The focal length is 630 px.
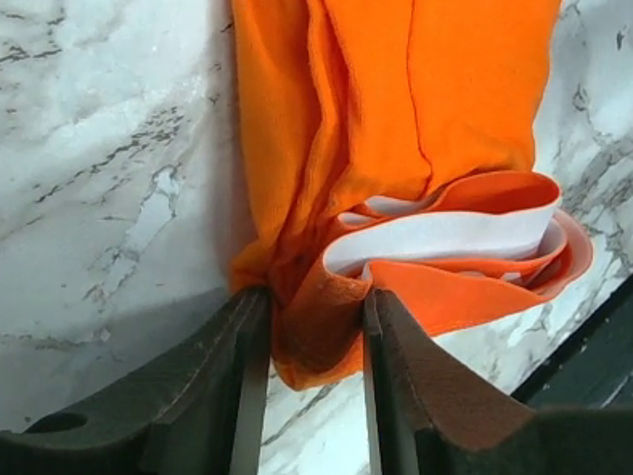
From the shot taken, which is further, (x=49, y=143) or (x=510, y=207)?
(x=510, y=207)

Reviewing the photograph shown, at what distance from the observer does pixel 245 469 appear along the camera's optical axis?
0.11 metres

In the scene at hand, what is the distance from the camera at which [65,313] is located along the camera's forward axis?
12.3cm

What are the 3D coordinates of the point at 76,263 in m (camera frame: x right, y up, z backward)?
(-0.045, -0.005, -0.121)

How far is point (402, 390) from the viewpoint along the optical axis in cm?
8.5

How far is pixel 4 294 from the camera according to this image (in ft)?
0.37

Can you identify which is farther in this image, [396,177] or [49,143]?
[396,177]

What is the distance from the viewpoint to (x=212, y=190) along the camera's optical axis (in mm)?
136

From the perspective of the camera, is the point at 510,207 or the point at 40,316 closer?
the point at 40,316

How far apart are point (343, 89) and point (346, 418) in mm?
112

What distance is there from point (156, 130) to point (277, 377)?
7.8 cm

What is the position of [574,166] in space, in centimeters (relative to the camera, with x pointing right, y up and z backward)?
(10.3, 2.9, -24.7)

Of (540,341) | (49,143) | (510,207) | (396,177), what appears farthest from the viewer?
(540,341)

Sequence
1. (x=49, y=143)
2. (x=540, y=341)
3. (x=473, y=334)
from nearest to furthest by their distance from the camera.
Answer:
(x=49, y=143), (x=473, y=334), (x=540, y=341)

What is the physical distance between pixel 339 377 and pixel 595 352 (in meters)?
0.23

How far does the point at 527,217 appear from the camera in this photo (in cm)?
15.8

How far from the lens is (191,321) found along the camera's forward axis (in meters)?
0.14

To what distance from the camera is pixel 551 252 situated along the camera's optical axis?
0.540ft

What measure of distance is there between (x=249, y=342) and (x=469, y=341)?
142mm

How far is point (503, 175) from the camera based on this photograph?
0.524 feet

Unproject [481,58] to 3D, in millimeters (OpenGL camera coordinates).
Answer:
(40, 43, -149)

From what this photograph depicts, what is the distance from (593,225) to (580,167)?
40 mm

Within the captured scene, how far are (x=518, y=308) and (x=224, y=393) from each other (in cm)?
10.1
